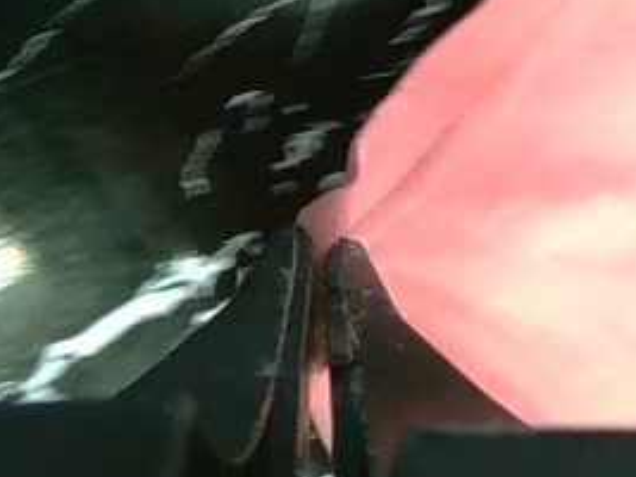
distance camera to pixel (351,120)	19.4 cm.
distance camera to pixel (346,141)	19.6 cm.
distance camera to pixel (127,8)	15.3 cm.
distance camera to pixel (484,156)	21.8 cm.
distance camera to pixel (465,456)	3.4 cm.
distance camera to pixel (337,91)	18.7 cm.
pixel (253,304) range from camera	11.1 cm.
